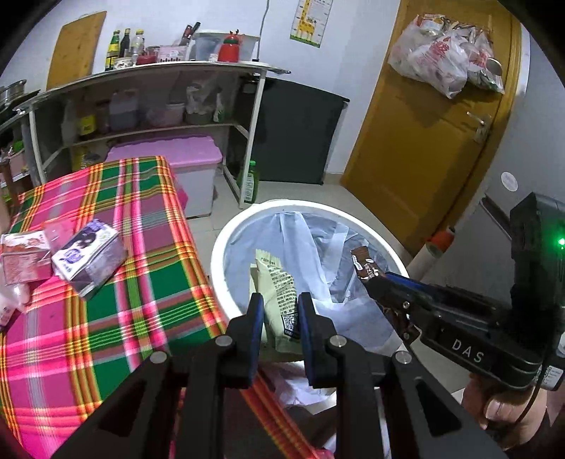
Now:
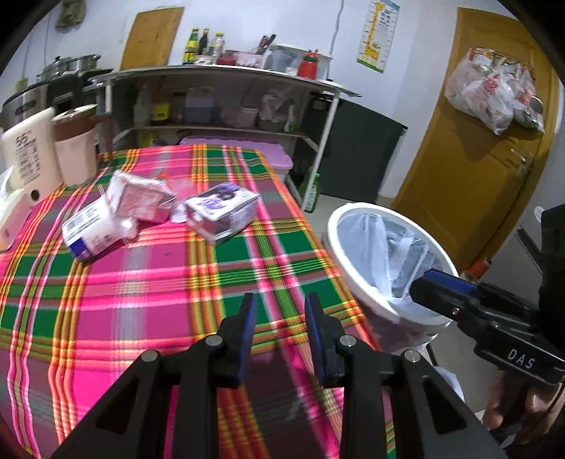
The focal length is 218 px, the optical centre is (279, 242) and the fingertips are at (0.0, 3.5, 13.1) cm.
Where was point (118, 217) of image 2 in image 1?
[9, 286]
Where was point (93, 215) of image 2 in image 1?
out of view
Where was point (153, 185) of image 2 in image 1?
[32, 241]
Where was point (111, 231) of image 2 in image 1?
[5, 303]
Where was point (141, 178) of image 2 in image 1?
[26, 233]
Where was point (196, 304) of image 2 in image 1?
[74, 372]
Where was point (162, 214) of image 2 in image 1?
[44, 271]
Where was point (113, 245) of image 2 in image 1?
[14, 314]
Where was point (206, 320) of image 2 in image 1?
[84, 390]
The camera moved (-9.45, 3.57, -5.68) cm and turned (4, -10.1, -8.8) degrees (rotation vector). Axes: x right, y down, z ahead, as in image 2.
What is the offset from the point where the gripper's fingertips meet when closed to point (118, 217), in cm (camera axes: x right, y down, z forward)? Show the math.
Match in image 1: (9, 286)
Lens distortion: too large to triangulate
Depth ≈ 17.5 cm
Right of the camera ≈ -16.3 cm
Down from the camera ≈ -2.5 cm
From the fingertips = (right, down, depth) - fingertips = (-16.3, -2.5, 17.5) - (0.0, 3.5, 13.1) = (-16.3, -6.0, 4.4) cm
If I closed now, would that point be between the fingertips? no
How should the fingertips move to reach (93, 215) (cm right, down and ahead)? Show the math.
Match in image 1: out of view, so can't triangulate
Depth ≈ 14.9 cm
Right of the camera ≈ -17.6 cm
Down from the camera ≈ -2.6 cm
From the fingertips = (right, down, depth) - fingertips = (-17.6, -2.6, 14.9) - (0.0, 3.5, 13.1) = (-17.6, -6.1, 1.8) cm
If I closed now, would that point be between the fingertips? no
